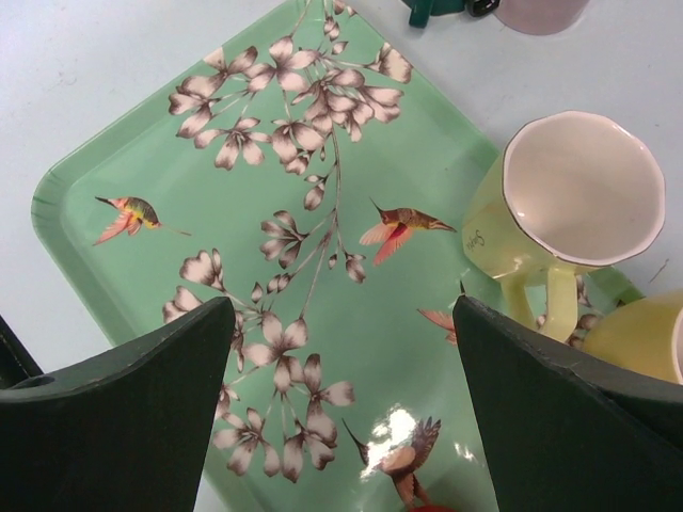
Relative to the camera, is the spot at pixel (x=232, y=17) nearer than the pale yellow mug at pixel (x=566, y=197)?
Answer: No
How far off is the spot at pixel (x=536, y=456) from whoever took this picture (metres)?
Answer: Estimated at 0.088 m.
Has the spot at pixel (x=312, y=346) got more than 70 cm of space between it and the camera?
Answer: No
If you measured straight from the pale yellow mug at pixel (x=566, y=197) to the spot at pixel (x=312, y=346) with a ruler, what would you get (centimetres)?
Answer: Around 20.0 cm, point to point.
